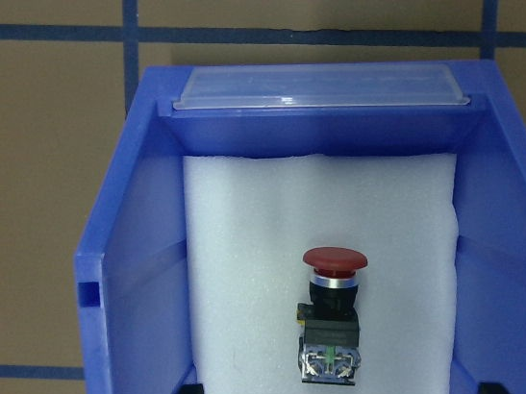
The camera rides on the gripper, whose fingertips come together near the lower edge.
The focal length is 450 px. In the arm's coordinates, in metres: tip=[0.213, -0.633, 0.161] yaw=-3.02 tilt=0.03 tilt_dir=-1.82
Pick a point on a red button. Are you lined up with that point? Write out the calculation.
Red button: pixel (332, 261)
Spot straight below the gripper: (331, 315)
Offset right in the picture ≈ 0.001 m
Offset up in the picture ≈ 0.033 m
Picture right, in the arm's axes = (cos(yaw), sin(yaw)) = (cos(-3.02), sin(-3.02)) = (-0.993, -0.121)
Picture up, in the arm's axes = (-sin(yaw), cos(yaw)) = (0.121, -0.993)
Move = offset right × picture right + offset up × picture up = 0.001 × (-0.993, -0.121) + 0.033 × (0.121, -0.993) = (0.003, -0.033) m
Target = tip + move = (0.213, -0.633) + (0.003, -0.033) = (0.216, -0.666) m
Distance to move = √(0.003² + (-0.033)²) = 0.033 m
Lined up (within 0.02 m)? 0.033 ≥ 0.02, so no
